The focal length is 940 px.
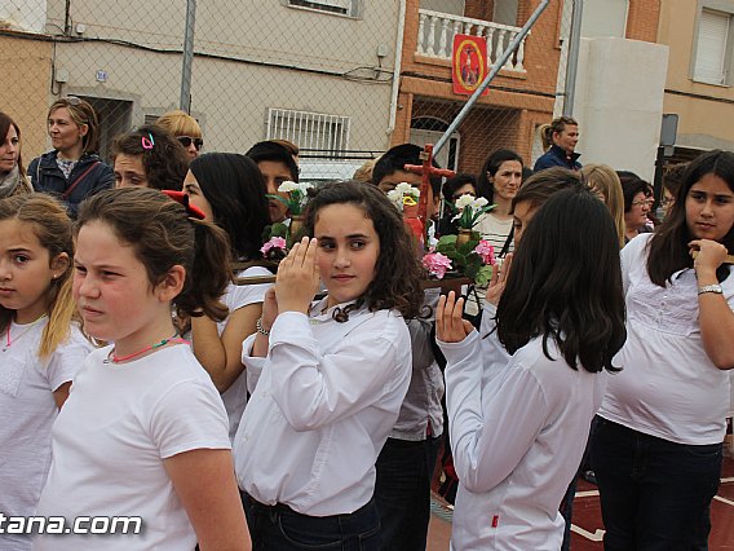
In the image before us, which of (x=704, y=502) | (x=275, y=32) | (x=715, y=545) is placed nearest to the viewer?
(x=704, y=502)

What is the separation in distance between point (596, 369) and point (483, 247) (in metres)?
0.71

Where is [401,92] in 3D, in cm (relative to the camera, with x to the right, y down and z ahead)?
(50, -269, 1382)

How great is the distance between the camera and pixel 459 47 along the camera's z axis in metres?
14.2

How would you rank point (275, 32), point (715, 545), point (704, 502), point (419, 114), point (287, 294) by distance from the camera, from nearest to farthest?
point (287, 294) → point (704, 502) → point (715, 545) → point (275, 32) → point (419, 114)

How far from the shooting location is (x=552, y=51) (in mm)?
15267

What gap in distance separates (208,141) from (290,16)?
215cm

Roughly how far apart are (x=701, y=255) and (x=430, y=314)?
961 millimetres

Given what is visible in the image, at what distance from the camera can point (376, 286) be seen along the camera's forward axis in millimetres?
2672

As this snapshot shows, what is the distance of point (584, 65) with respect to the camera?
15598 mm

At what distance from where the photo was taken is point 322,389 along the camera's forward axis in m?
2.33

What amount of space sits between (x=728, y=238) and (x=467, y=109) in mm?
3294

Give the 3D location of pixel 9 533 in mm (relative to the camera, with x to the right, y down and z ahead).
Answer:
(-909, 656, 2388)

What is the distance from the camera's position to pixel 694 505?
3.16 meters

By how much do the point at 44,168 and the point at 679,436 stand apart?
11.6ft

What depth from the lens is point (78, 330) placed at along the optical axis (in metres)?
2.63

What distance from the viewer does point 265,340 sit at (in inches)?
107

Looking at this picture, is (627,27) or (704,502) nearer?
(704,502)

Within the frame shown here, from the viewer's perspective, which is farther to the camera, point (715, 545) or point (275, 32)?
point (275, 32)

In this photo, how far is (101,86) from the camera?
36.3 feet

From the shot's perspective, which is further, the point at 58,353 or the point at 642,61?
the point at 642,61

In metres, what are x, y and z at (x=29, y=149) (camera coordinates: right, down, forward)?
(-3.68, -1.37, 10.21)

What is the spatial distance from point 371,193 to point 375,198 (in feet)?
0.07
